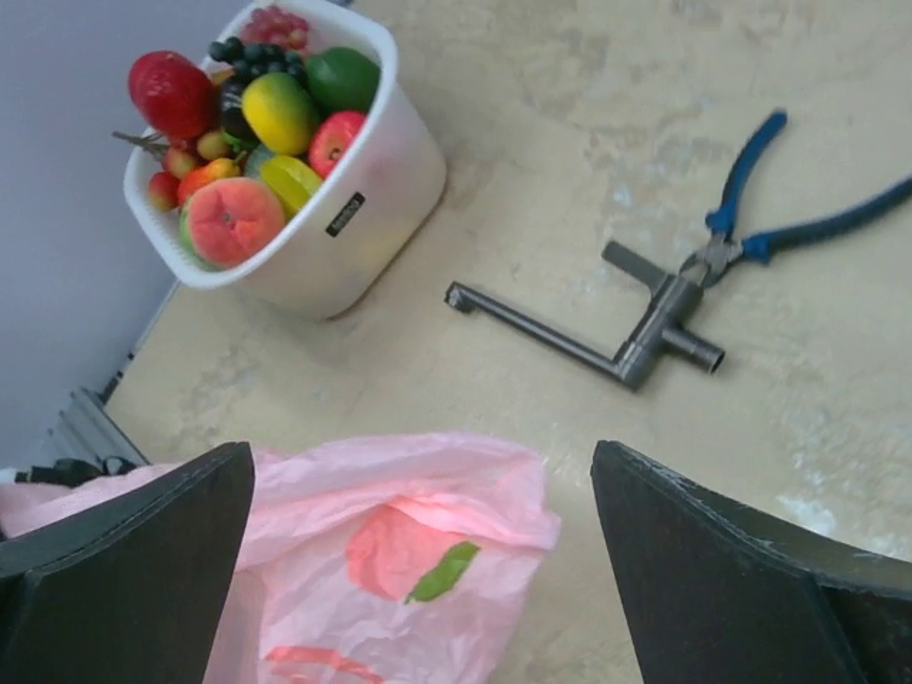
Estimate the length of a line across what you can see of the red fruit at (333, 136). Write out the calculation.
Real size ≈ 6.1 cm
Edges: (312, 169), (351, 111)
Apparent size = √((351 − 312)² + (169 − 111)²) = 70 px
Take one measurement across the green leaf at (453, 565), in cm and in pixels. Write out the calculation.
Real size ≈ 3.0 cm
Edges: (418, 601), (474, 544)
Apparent size = √((474 − 418)² + (601 − 544)²) = 80 px
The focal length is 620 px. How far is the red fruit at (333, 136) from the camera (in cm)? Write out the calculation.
Distance = focal length × real size / apparent size = 620 × 6.1 / 70 = 54.0 cm
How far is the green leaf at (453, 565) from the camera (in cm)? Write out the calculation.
Distance = focal length × real size / apparent size = 620 × 3.0 / 80 = 23.2 cm
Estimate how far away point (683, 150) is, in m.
0.508
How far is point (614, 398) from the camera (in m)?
0.462
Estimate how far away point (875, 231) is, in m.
0.409
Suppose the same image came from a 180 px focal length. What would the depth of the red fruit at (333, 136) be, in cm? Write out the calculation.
Distance = focal length × real size / apparent size = 180 × 6.1 / 70 = 15.7 cm
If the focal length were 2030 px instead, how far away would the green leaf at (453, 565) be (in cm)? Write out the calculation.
Distance = focal length × real size / apparent size = 2030 × 3.0 / 80 = 76.1 cm
